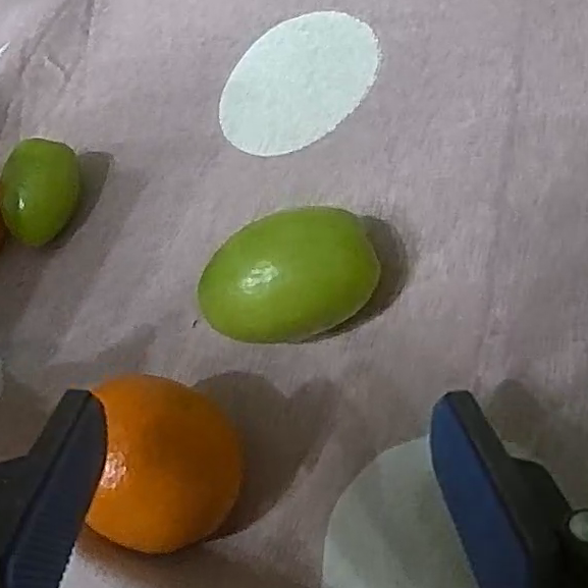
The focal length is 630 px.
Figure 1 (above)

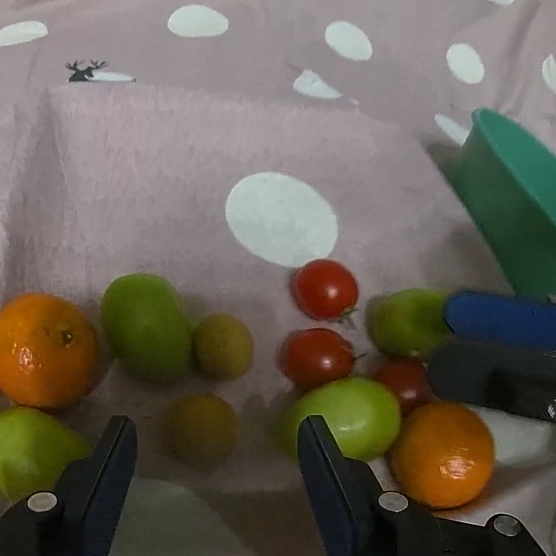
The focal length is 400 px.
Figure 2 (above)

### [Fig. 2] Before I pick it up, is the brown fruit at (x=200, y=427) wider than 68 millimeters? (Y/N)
N

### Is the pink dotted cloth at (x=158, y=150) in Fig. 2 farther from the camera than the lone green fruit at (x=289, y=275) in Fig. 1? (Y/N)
Y

